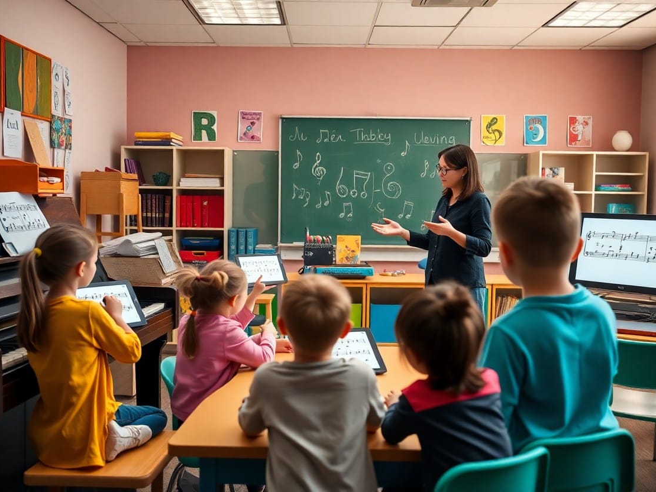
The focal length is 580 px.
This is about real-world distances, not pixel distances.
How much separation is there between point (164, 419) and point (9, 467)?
0.63 m

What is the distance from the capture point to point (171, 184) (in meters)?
5.07

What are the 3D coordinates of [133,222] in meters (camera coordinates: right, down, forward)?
(-1.66, -0.20, 4.92)

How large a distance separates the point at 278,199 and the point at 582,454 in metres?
4.27

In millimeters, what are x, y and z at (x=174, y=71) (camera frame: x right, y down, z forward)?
(-1391, -1575, 5208)

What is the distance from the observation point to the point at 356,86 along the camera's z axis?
17.1 ft

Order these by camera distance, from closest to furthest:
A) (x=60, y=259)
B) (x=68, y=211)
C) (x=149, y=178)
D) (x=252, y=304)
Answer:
(x=60, y=259) < (x=252, y=304) < (x=68, y=211) < (x=149, y=178)

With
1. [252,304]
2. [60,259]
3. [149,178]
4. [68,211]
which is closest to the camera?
[60,259]

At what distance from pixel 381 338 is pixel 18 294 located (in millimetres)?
2684

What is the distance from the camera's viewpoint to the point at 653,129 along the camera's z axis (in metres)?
5.00

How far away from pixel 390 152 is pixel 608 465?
4212 mm

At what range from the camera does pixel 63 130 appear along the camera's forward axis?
160 inches

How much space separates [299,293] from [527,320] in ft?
1.57

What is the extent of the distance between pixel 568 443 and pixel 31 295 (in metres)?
1.39

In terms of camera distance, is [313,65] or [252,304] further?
[313,65]

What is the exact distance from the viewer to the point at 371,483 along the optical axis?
1248 mm

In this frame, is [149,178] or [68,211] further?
[149,178]

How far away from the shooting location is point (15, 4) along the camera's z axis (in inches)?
137

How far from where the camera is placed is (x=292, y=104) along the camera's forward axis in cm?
523

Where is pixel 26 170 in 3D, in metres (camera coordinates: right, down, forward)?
(-1.48, -0.37, 2.82)

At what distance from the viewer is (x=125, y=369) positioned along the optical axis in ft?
12.0

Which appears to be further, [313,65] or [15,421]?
[313,65]

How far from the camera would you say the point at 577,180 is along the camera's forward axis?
17.3 feet
